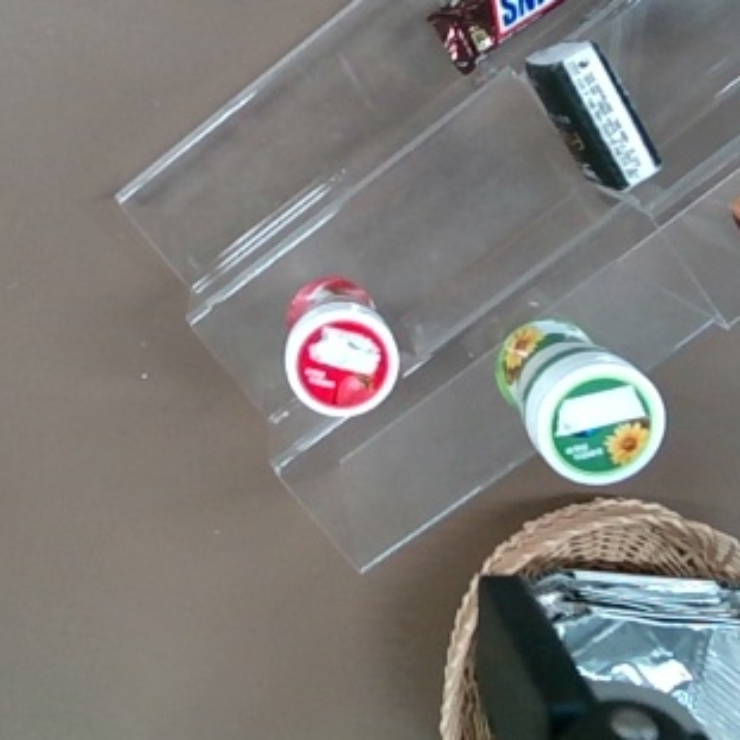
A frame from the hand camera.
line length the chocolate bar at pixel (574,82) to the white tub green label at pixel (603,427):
6.2 inches
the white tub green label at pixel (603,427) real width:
1.4 inches
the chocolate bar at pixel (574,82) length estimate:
3.0 inches
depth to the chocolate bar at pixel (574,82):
16.9 inches
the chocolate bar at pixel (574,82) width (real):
1.4 inches
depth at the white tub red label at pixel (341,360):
16.0 inches
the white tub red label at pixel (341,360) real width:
1.9 inches
